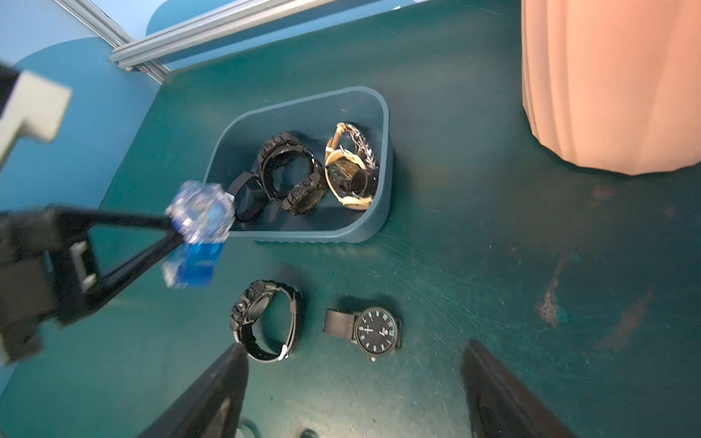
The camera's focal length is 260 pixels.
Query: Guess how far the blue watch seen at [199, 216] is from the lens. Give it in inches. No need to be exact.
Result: 8
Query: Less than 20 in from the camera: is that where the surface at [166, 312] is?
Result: Yes.
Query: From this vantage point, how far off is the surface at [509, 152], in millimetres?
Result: 274
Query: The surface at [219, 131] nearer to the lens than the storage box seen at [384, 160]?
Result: No.
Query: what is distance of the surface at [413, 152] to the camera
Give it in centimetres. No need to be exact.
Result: 31
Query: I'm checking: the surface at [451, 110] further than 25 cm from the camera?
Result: Yes.
